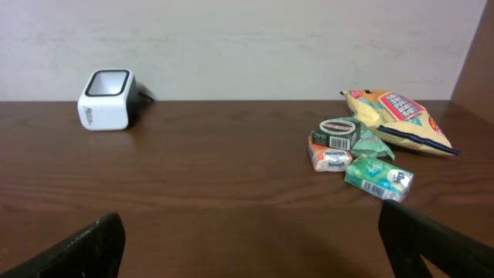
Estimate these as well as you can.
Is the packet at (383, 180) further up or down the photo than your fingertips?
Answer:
Up
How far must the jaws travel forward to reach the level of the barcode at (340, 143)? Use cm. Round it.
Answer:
28 cm
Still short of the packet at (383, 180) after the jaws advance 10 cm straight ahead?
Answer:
Yes
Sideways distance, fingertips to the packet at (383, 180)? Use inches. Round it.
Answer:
Right: 7 in
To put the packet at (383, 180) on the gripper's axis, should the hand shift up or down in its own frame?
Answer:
Down
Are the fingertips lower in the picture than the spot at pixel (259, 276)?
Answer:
No
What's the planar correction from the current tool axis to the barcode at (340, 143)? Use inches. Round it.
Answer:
Right: 6 in; down: 4 in
